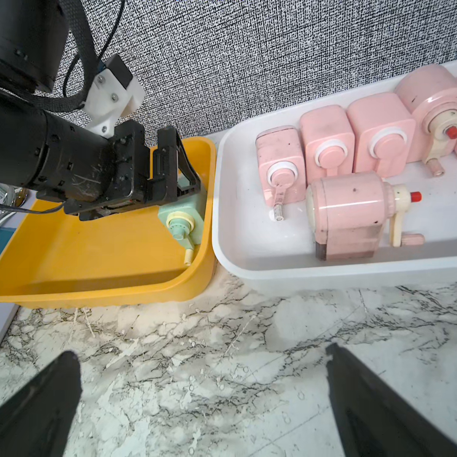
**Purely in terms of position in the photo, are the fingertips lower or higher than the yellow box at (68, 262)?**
Lower

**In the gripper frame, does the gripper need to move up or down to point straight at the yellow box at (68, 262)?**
Down

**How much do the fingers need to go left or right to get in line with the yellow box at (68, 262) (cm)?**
Left 24.8 centimetres

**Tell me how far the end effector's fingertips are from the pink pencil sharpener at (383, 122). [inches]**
12.2 inches

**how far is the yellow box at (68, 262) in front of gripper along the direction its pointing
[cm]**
32.2 centimetres

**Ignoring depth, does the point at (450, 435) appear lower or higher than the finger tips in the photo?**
Lower

